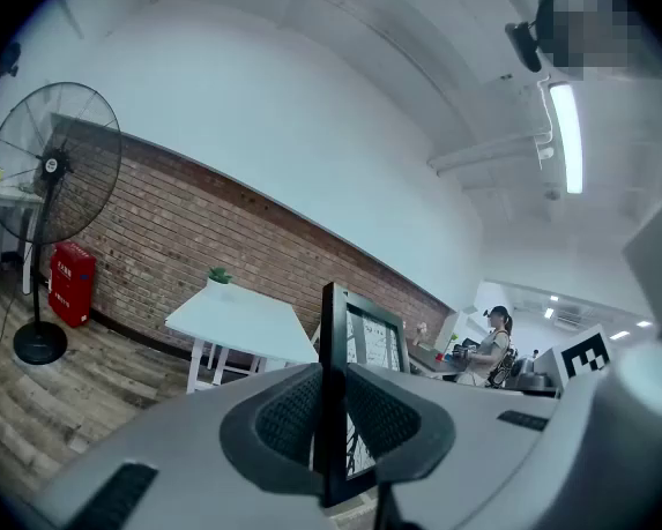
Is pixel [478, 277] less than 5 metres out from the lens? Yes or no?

yes

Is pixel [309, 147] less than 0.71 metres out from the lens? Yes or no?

no

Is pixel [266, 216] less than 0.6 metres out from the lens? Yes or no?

no

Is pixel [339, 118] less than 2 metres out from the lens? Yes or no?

yes

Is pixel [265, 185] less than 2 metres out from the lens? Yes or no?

yes

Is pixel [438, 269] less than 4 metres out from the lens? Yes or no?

yes

